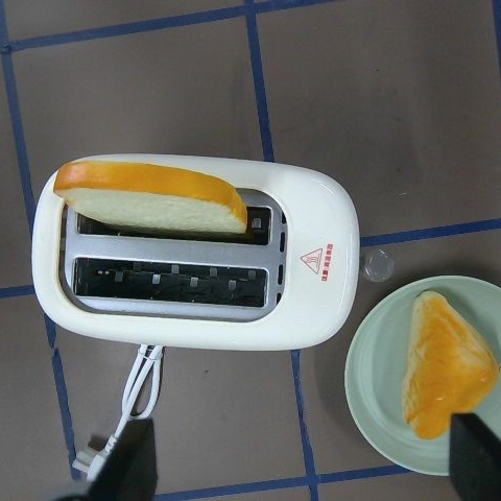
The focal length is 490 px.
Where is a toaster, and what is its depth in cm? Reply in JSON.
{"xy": [271, 287], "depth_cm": 32.5}
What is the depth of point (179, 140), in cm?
47.9
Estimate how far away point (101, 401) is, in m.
0.50
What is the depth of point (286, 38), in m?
0.47
